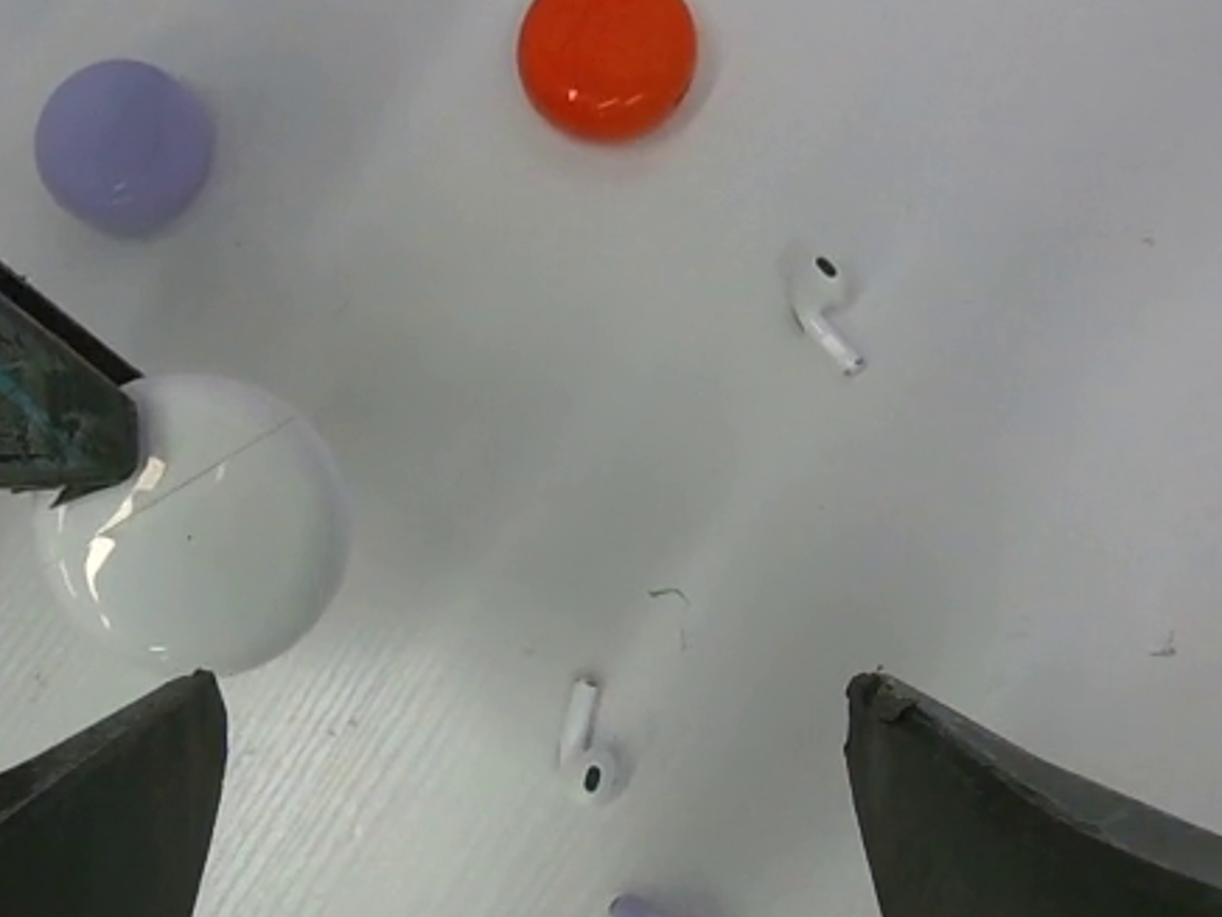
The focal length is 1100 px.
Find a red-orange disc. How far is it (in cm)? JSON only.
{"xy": [606, 46], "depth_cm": 29.0}
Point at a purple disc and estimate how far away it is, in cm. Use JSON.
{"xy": [124, 144], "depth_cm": 30.8}
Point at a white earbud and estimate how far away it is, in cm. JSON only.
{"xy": [589, 744], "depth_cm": 28.7}
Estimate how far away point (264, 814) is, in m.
0.294
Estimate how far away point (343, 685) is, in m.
0.296
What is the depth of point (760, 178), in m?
0.301
